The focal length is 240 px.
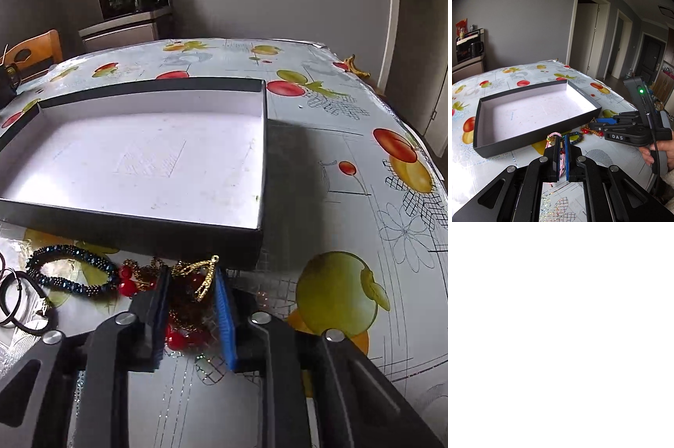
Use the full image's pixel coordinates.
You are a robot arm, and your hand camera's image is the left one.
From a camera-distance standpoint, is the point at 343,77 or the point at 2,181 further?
the point at 343,77

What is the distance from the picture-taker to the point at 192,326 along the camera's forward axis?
0.366 feet

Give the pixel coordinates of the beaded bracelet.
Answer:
[77,268]

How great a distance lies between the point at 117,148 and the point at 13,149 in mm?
160

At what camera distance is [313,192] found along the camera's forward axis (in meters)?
0.17

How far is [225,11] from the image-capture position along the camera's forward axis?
0.92m

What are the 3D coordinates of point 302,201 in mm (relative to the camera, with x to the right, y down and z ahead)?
(55, -15, 162)

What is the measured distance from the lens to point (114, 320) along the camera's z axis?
7.0 centimetres

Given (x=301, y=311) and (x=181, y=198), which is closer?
(x=301, y=311)

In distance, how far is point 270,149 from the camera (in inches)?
7.69

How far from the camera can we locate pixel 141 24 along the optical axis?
746mm

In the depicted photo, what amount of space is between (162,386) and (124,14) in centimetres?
154.4

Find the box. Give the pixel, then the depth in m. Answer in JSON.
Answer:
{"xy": [131, 229], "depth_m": 0.114}

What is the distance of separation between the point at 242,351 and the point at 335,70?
45.4 centimetres

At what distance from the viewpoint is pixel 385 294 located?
0.12 metres

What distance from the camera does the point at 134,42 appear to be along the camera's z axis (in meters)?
0.81

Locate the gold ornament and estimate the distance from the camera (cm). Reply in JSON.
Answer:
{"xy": [198, 276], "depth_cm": 12.1}

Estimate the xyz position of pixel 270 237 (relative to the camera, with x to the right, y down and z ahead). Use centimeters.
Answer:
(2.9, 0.8, 14.7)

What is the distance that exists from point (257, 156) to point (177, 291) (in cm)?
12.2

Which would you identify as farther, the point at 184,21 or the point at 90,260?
the point at 184,21

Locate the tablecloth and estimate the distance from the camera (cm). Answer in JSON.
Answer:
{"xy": [342, 209], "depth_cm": 15.8}
